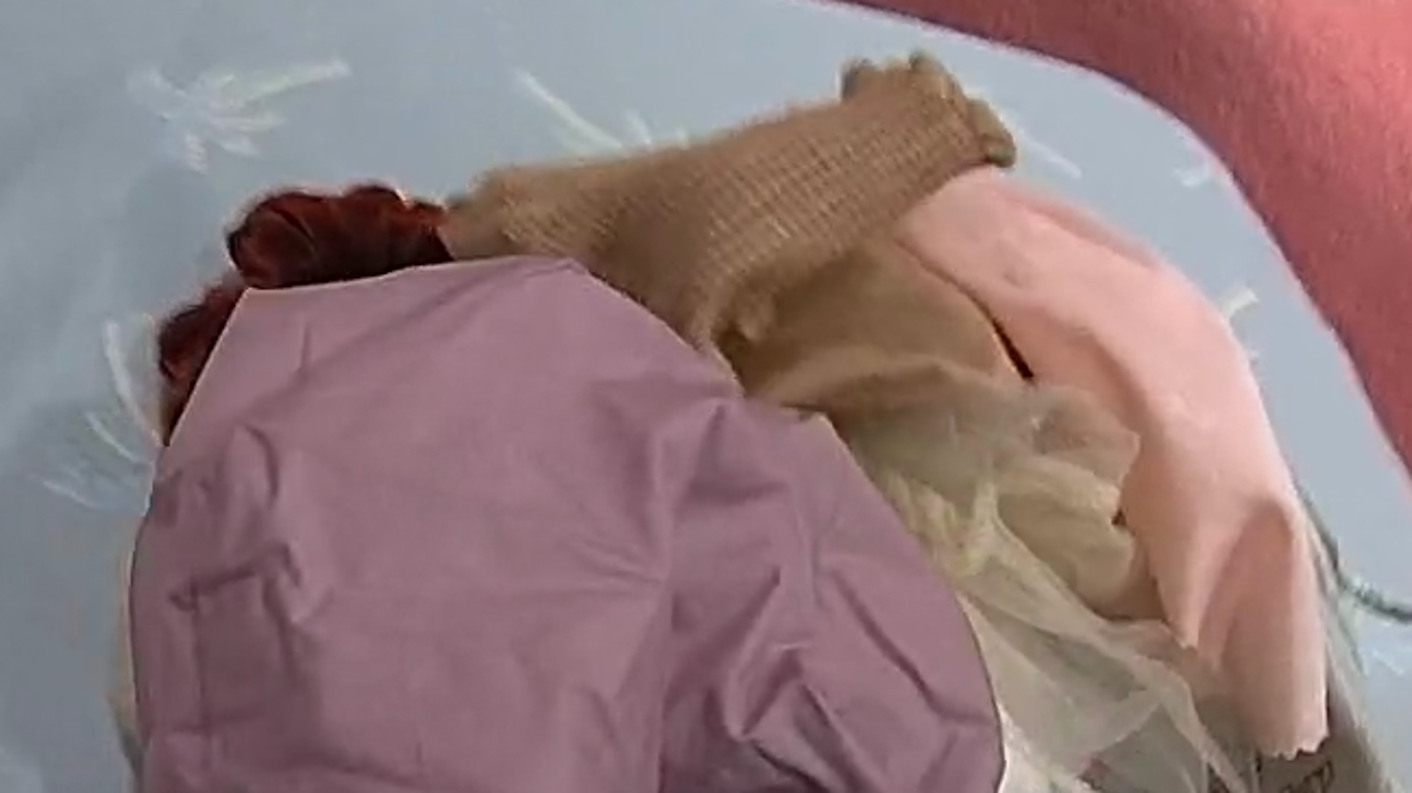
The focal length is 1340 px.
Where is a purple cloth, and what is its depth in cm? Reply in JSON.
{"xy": [491, 587], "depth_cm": 10.4}
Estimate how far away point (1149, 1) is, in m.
0.453
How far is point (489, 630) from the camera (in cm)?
10.2
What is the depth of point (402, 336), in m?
0.119
